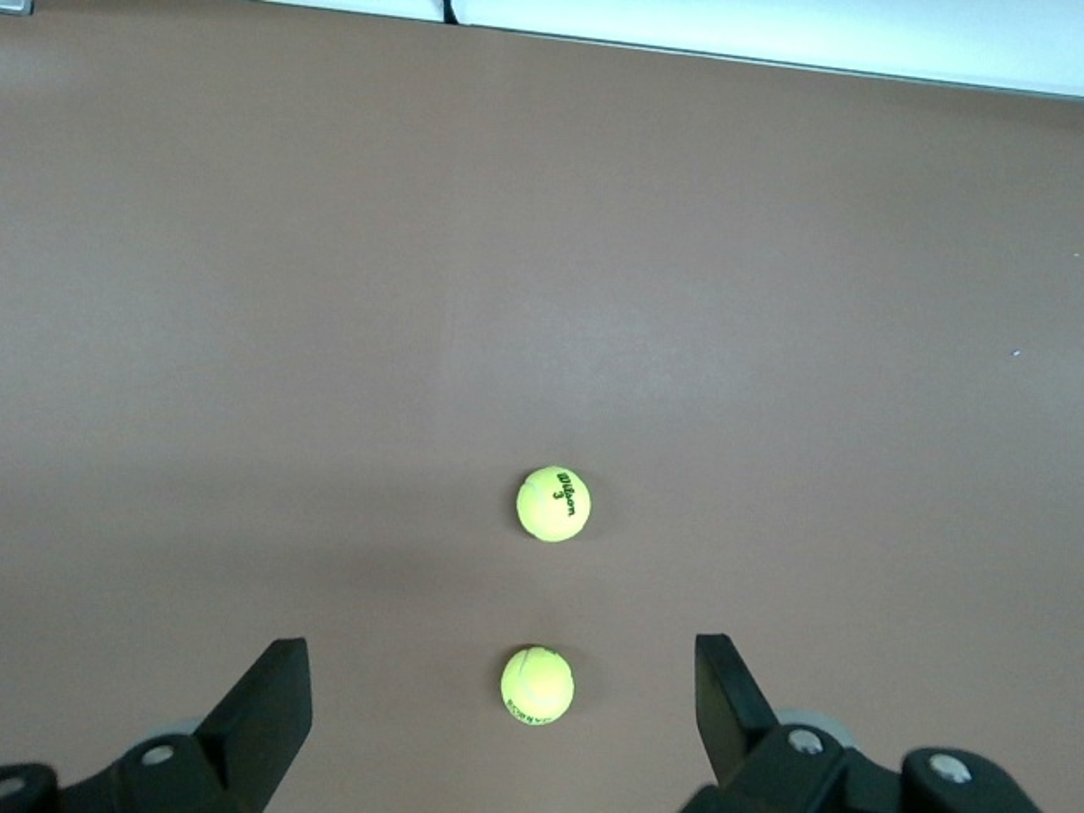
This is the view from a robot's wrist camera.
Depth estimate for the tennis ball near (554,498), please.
58.6 centimeters
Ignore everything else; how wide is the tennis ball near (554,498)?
6.6 centimeters
